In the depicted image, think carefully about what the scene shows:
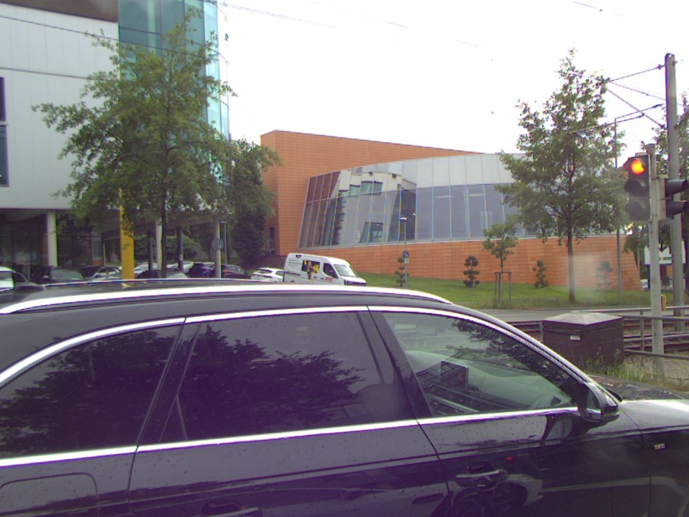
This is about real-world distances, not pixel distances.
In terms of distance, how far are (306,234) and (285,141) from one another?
9.31m

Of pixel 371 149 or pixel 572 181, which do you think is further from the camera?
pixel 371 149

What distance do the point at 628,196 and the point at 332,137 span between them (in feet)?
199

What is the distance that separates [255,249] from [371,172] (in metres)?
13.4

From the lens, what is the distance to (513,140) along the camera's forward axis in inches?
1569

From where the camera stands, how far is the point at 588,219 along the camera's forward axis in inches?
1405

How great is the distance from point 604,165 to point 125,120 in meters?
26.4

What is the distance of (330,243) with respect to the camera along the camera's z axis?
5953cm

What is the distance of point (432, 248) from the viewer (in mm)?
53799

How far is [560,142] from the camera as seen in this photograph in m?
34.6

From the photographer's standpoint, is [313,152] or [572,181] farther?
[313,152]

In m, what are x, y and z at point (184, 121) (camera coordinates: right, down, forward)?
(-5.72, -4.70, 22.57)

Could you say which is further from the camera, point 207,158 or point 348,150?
point 348,150

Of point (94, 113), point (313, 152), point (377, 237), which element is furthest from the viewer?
point (313, 152)

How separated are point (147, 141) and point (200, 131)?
230 cm

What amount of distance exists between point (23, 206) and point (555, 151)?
29.9 meters

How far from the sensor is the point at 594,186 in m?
34.1

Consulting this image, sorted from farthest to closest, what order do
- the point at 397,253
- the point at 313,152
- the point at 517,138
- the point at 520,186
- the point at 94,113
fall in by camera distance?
the point at 313,152
the point at 397,253
the point at 517,138
the point at 520,186
the point at 94,113

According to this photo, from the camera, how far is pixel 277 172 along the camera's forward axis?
207 ft

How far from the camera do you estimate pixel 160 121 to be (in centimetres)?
2267

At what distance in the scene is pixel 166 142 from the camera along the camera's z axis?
86.1 feet

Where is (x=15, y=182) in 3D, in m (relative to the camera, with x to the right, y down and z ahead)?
(-16.30, -3.62, 31.03)

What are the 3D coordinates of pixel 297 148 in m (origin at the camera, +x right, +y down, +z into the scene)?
(-4.80, -10.84, 64.79)
